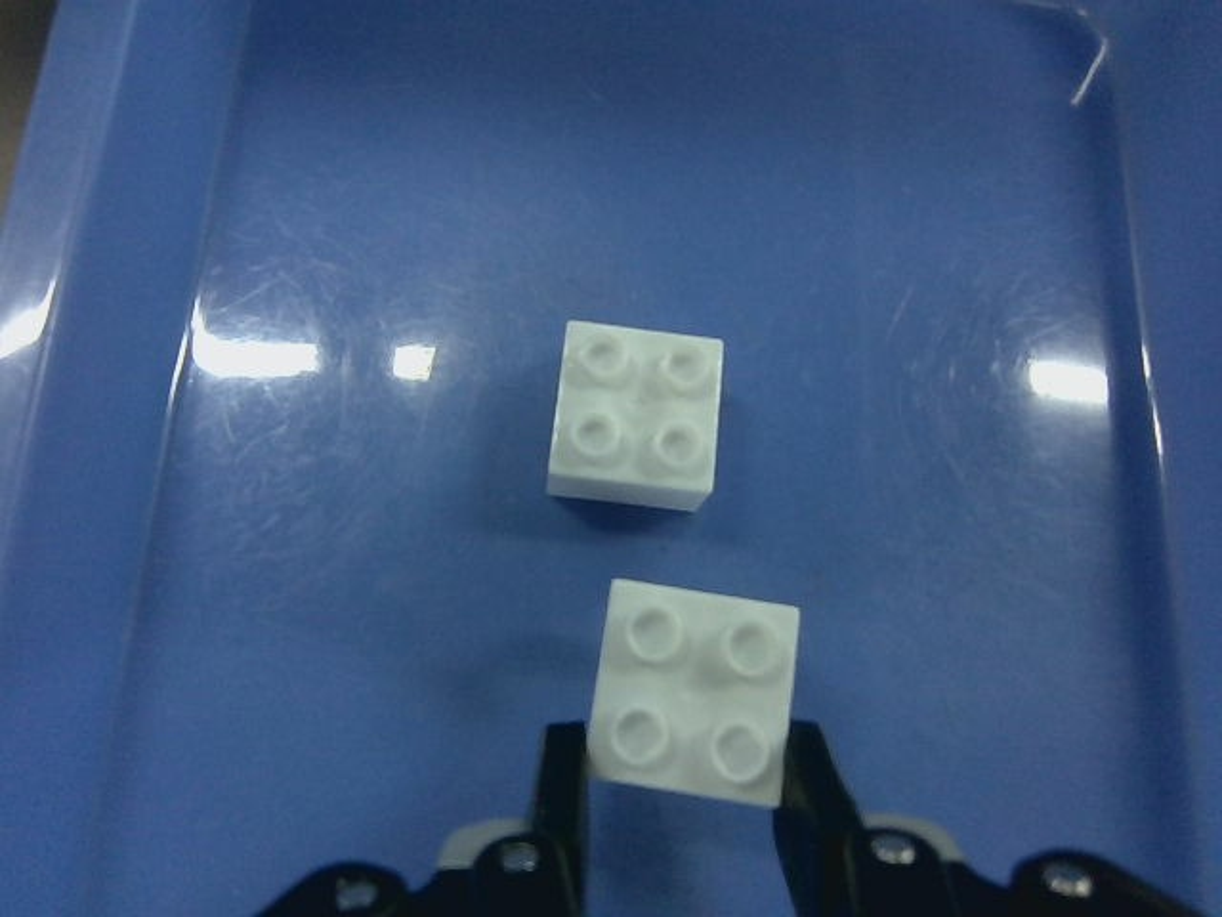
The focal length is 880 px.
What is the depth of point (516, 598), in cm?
18.0
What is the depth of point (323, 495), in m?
0.182
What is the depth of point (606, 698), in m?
0.143
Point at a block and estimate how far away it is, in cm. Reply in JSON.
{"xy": [694, 692], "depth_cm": 14.3}
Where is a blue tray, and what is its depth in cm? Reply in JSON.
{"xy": [312, 230], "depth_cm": 19.6}
